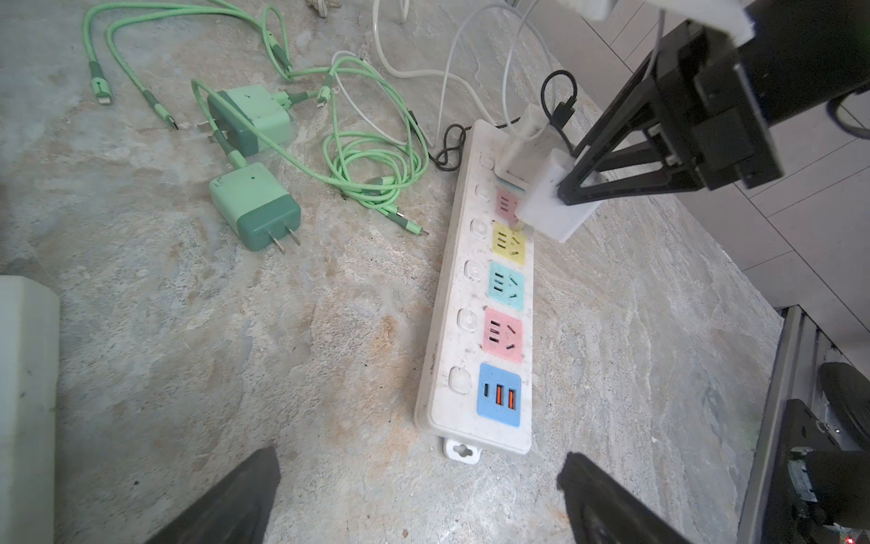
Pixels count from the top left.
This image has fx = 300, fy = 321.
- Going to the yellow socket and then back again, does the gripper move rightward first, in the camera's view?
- Yes.
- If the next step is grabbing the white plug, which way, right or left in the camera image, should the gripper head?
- Right.
